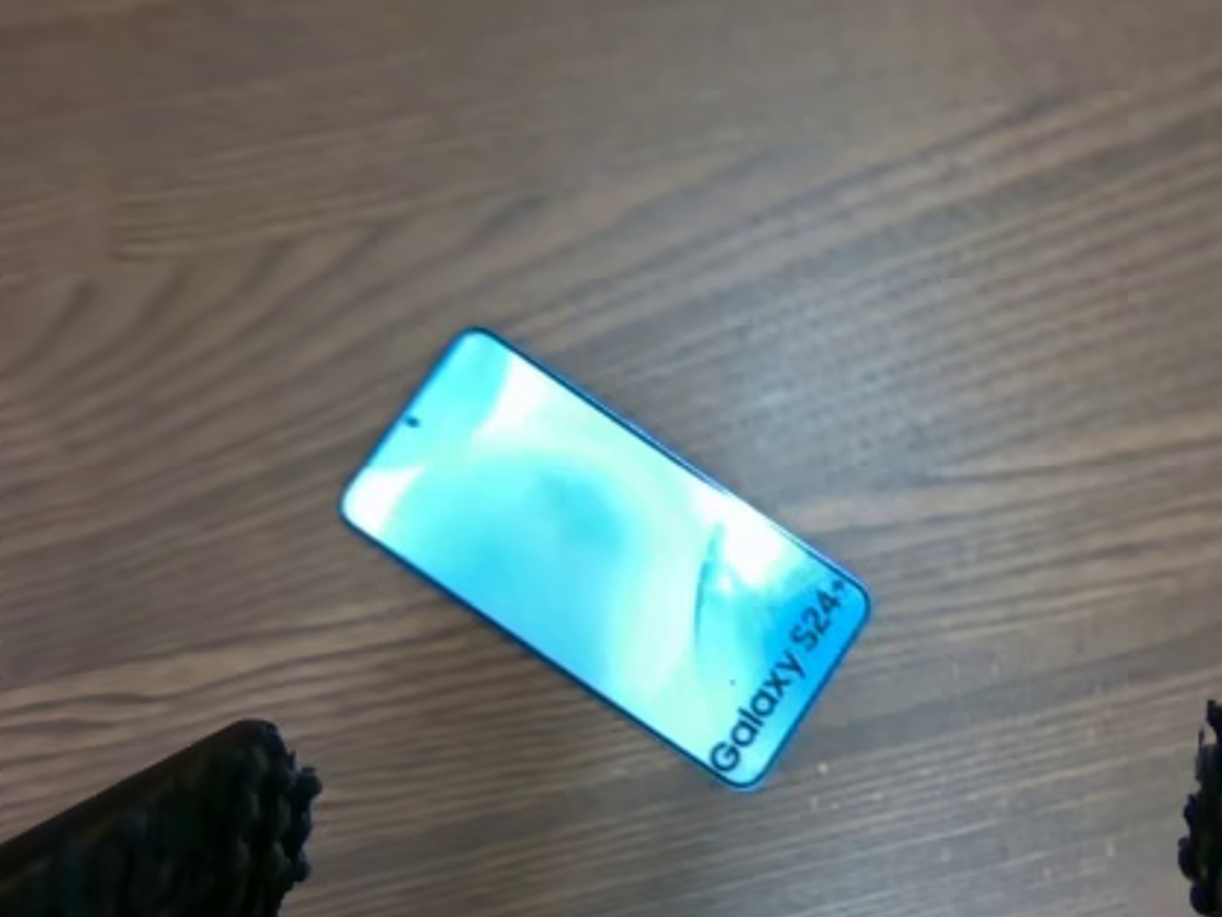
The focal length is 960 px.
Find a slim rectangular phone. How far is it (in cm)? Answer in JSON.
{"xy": [534, 505], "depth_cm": 29.7}
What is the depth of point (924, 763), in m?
0.306
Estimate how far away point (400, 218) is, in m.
0.313
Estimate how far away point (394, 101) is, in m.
0.317
